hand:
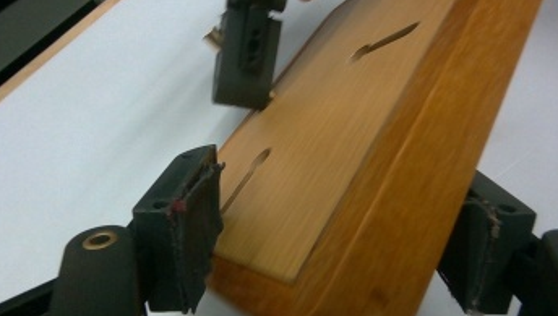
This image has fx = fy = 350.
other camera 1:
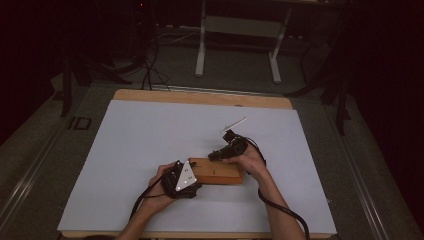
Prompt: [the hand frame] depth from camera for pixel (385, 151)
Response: 67 mm

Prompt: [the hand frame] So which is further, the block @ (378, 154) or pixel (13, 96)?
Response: pixel (13, 96)

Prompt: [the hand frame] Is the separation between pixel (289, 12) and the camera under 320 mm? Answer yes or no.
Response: yes

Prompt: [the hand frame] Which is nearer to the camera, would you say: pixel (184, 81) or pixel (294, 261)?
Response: pixel (294, 261)

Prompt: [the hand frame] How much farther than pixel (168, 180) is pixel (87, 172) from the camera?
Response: 130 mm

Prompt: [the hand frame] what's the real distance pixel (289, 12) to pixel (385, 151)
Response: 218 mm

